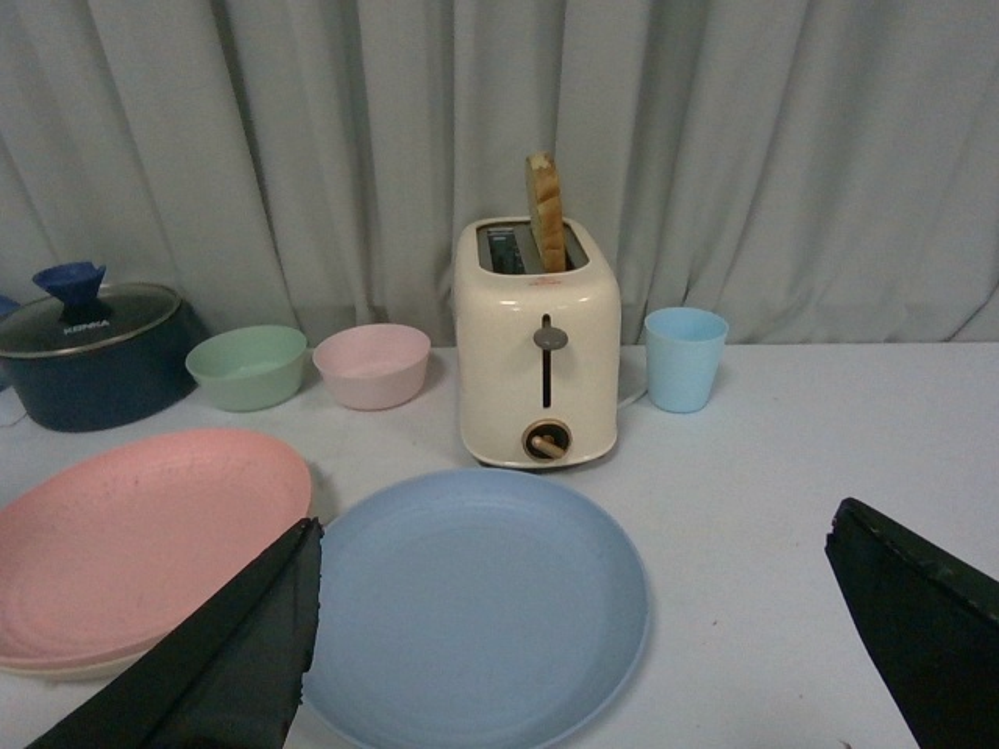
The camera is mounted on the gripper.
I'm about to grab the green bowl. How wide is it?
10 centimeters
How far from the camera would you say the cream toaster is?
44 centimeters
